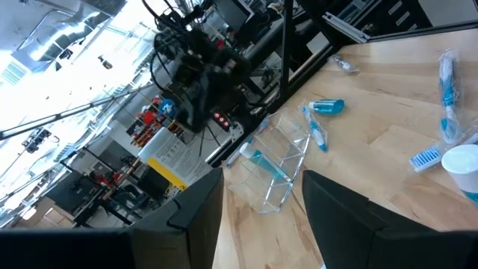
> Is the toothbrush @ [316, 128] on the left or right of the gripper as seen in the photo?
right
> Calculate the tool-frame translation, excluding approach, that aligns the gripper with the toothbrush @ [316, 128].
right by 4.0 inches, down by 2.2 inches
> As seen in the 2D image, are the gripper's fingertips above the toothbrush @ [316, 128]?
no
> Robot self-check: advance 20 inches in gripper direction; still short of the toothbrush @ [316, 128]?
no
